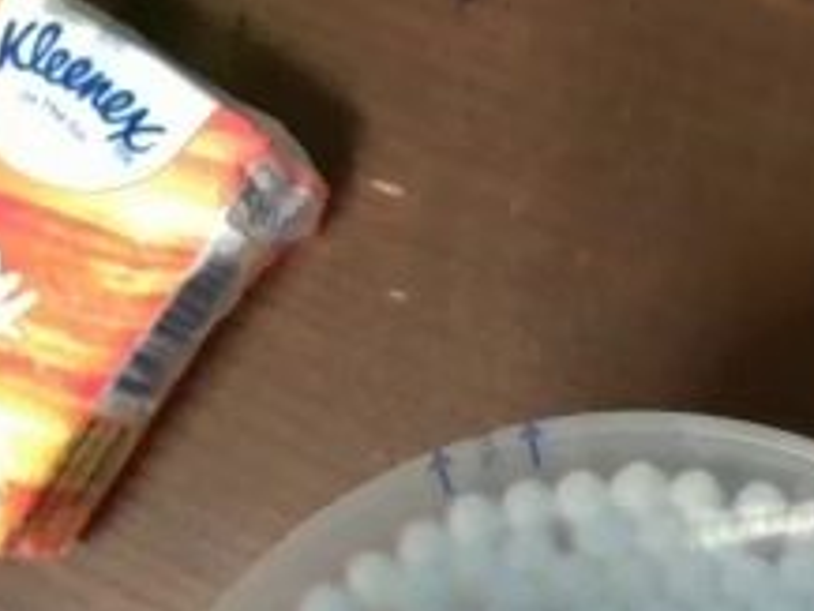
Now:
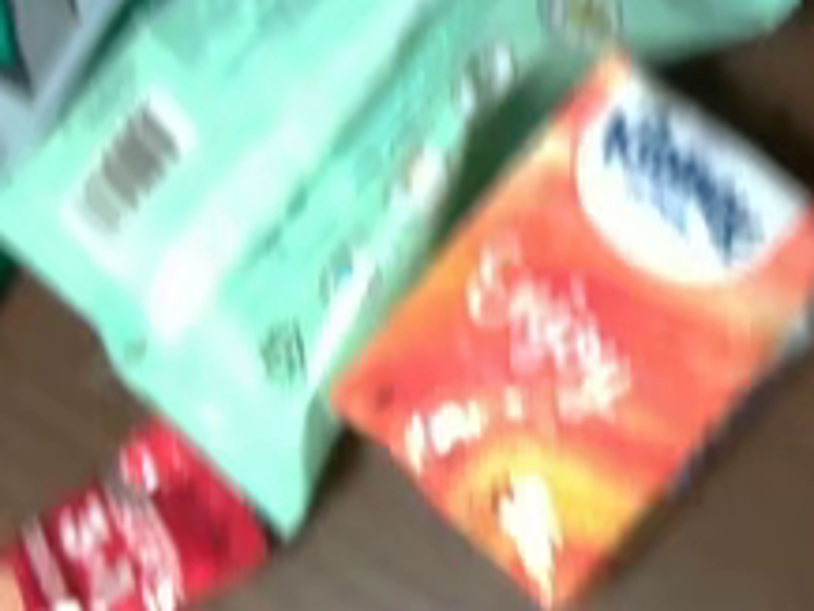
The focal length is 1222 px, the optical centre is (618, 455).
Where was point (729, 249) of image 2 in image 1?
[128, 146]
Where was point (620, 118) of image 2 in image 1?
[10, 23]
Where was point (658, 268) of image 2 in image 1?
[55, 174]
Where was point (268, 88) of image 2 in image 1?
out of view
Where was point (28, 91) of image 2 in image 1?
out of view
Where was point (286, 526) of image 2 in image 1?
out of view
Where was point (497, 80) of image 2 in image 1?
out of view
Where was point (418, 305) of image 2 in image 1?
out of view
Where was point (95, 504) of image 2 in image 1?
out of view
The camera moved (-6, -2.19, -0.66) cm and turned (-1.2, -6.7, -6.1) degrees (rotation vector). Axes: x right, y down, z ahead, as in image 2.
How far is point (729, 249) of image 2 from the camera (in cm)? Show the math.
In image 1: (128, 146)
Lens distortion: small
Without the rotation = (128, 146) rotated by (1.2, 6.7, 6.1) degrees = (320, 89)
Disparity in x = 320 − 729 = -409 px
Pixels from centre = 320 − 618 = -298 px
Depth = (focal length × move right − pixels from centre × move ahead) / disparity = (1222 × (-6) − (-298) × (-0.66)) / (-409) = (-7332 − 196.68) / (-409) = -7528.68 / (-409) = 18.4 cm
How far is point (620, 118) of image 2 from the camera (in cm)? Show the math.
In image 1: (10, 23)
Lens distortion: small
Without the rotation = (10, 23) rotated by (1.2, 6.7, 6.1) degrees = (223, -37)
Disparity in x = 223 − 620 = -397 px
Pixels from centre = 223 − 618 = -395 px
Depth = (focal length × move right − pixels from centre × move ahead) / disparity = (1222 × (-6) − (-395) × (-0.66)) / (-397) = (-7332 − 260.7) / (-397) = -7592.7 / (-397) = 19.1 cm
